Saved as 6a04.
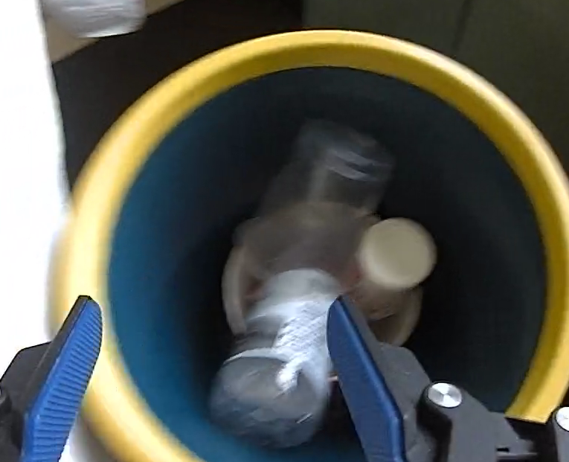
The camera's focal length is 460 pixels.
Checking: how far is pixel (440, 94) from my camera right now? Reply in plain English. Roughly 21.9 centimeters from the viewpoint.
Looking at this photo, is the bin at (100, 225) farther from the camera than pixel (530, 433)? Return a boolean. True
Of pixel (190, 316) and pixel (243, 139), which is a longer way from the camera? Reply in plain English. pixel (190, 316)
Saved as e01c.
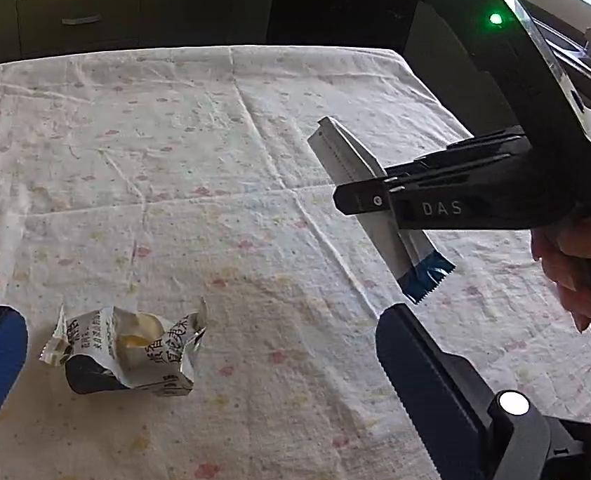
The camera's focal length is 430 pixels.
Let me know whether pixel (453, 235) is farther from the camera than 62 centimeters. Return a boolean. False
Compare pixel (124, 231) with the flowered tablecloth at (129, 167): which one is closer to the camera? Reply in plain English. Pixel (124, 231) is the nearer one.
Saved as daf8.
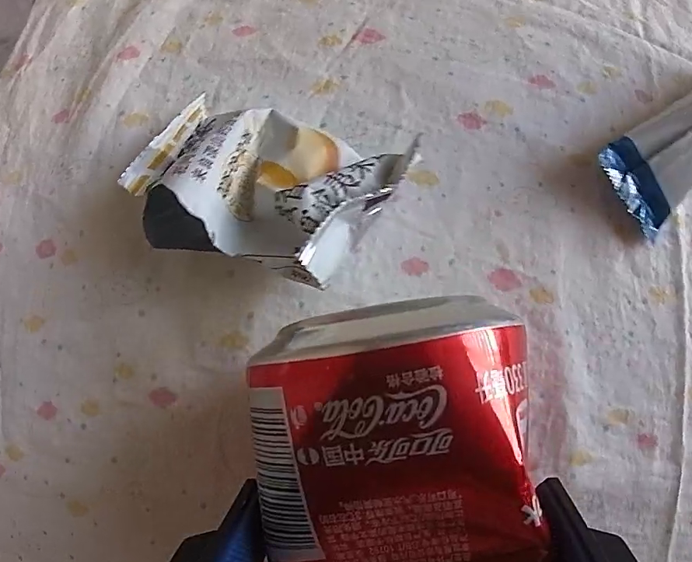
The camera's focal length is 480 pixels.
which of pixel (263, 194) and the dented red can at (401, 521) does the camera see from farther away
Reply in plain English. It's pixel (263, 194).
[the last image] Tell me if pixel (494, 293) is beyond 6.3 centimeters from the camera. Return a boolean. True
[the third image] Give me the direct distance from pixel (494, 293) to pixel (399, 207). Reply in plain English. About 4.2 centimeters apart.
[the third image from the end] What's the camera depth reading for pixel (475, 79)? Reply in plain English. That's 20.9 centimeters.
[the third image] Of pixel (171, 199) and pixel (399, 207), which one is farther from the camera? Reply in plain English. Pixel (399, 207) is the more distant one.
